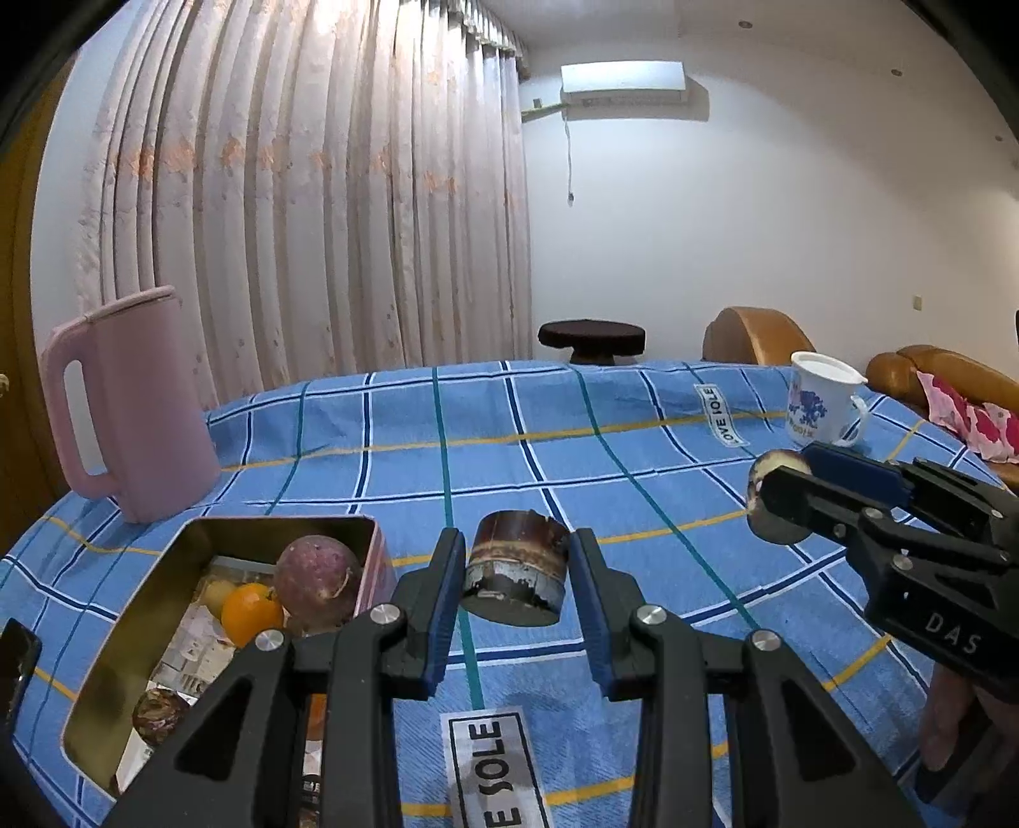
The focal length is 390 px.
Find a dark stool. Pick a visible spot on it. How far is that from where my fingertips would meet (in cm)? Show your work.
Where the fingertips would meet: at (512, 541), depth ≈ 13.1 cm
Dark stool: at (591, 338), depth ≈ 202.3 cm
Ahead = object depth - fingertip depth = 202.3 - 13.1 = 189.2 cm
Right of the fingertips ≈ 41.6 cm
Down from the fingertips ≈ -57.3 cm
Distance = √(ahead² + right² + down²) = √(189.2² + 41.6² + (-57.3)²) = 202.0 cm
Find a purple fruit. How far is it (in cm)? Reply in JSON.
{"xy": [319, 583], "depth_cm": 16.7}
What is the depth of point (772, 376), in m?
0.453
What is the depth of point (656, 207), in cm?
206.6
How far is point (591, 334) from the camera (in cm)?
202.8
